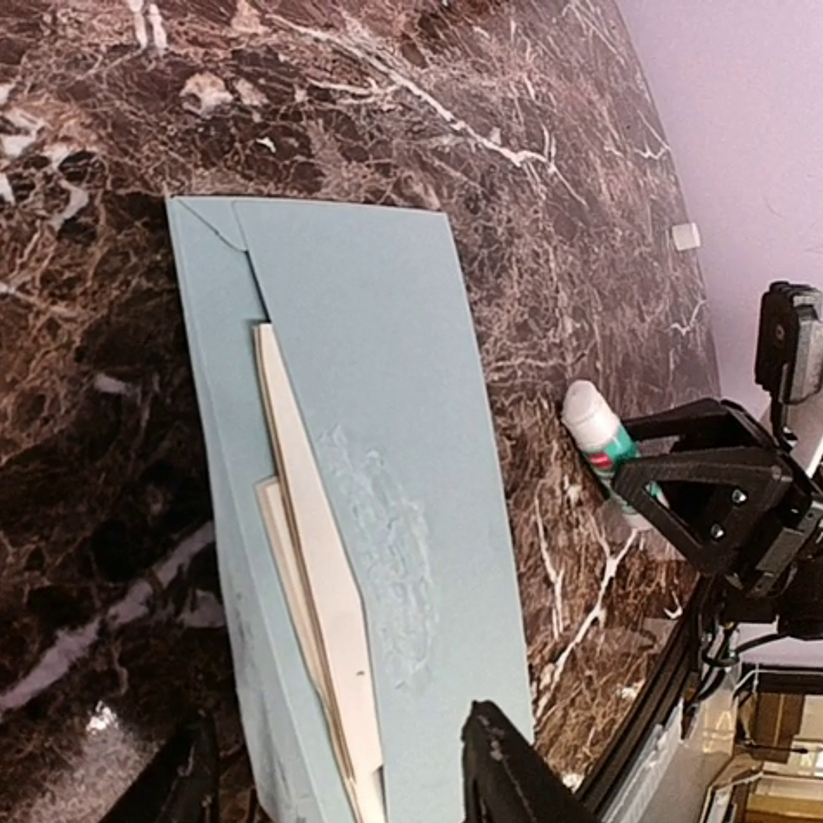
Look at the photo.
Do I correct left or right to get aligned with the small glue stick? right
tcp to the small glue stick along the approach axis, how far
Answer in cm. Number only. 16.3
